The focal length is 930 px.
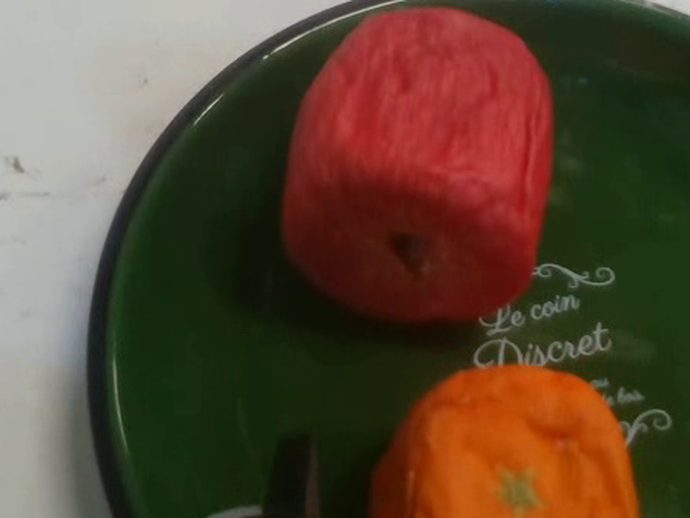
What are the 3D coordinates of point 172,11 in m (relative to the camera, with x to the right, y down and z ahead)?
(-0.056, -0.081, 0.308)

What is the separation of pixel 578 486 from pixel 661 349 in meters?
0.083

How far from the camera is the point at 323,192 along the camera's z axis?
0.703 ft

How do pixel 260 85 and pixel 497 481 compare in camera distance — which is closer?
pixel 497 481

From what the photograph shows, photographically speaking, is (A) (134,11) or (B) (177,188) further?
(A) (134,11)

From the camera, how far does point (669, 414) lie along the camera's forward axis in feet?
0.812

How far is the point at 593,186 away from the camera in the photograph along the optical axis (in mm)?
281

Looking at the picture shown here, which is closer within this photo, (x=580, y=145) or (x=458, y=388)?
(x=458, y=388)

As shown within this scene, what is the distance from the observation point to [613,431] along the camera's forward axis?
7.68 inches

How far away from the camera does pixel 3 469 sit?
23.0cm

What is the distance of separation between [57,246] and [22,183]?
2.4 cm

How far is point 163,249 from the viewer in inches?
9.39

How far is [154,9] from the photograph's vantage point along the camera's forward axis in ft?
1.010

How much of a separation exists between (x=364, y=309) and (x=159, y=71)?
10.8cm

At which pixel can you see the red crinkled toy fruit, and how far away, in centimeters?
(415, 160), 20.7 centimeters

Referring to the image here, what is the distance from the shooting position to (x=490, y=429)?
19.1 cm

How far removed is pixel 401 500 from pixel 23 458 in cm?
10.0

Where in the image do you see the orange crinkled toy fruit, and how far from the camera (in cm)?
[507,484], 18.6 cm

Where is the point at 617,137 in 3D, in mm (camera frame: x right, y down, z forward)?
(83, -37, 286)
